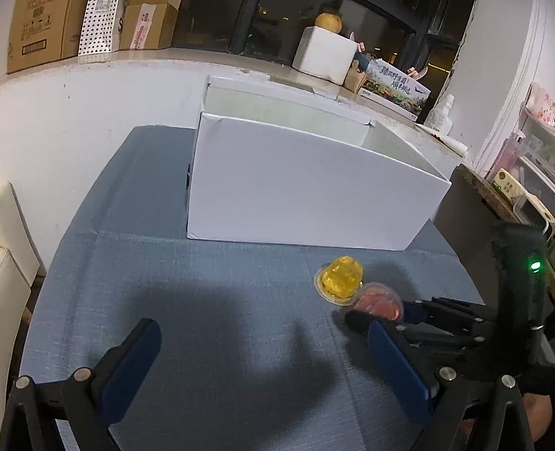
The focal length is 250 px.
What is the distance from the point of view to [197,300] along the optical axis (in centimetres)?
17.9

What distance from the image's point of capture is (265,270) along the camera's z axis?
0.734 feet

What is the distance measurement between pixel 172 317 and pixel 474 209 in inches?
40.31

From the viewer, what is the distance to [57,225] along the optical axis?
0.48 meters

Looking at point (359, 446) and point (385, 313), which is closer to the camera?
point (359, 446)

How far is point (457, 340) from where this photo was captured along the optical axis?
4.84 inches

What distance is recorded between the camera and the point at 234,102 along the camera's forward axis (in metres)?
0.33

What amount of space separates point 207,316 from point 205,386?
0.05 metres

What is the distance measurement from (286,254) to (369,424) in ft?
0.57

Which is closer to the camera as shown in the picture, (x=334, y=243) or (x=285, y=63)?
(x=334, y=243)

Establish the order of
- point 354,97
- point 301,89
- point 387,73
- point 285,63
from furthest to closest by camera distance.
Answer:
point 285,63
point 387,73
point 354,97
point 301,89

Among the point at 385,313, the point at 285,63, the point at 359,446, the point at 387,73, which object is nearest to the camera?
the point at 359,446

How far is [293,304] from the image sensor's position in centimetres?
20.4

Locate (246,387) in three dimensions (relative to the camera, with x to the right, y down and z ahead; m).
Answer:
(-0.020, 0.106, 0.140)

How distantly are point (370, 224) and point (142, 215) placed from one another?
240 mm

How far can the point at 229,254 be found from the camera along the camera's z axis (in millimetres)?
225

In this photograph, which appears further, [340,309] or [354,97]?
[354,97]

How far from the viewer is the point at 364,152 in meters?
0.20

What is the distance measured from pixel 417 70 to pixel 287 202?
95.1 cm

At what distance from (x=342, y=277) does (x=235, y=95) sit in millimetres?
281

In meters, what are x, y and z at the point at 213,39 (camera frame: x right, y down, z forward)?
(-0.227, -0.702, 0.732)

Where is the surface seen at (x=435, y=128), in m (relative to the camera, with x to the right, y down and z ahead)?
(0.555, -0.352, 0.712)

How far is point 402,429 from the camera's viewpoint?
13.4 centimetres
